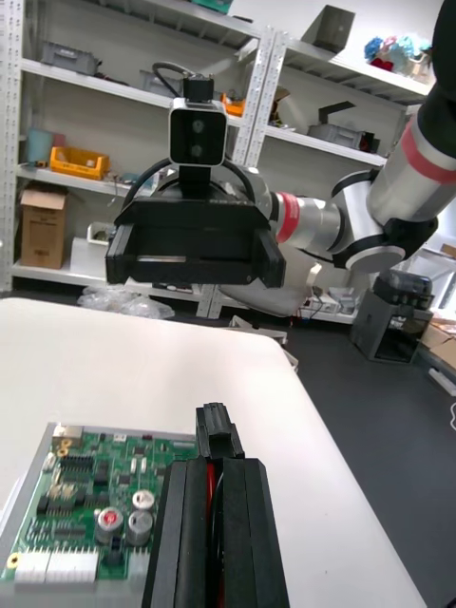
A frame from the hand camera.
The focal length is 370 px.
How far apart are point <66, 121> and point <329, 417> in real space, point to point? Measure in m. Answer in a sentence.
The direct distance between point <66, 121> and point <329, 417> works out to 2.625 metres.
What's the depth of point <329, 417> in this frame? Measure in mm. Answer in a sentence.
In this image, the depth of point <329, 417> is roughly 2034 millimetres.
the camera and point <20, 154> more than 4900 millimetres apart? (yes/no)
No.
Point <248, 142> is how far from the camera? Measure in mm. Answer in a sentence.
The distance between the lens and point <248, 142> is 2470 millimetres.
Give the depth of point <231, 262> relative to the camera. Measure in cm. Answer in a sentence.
From the lens, point <231, 262> is about 29.3 centimetres away.
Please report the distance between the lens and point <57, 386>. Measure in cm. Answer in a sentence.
In this image, the depth of point <57, 386> is roughly 66.4 centimetres.
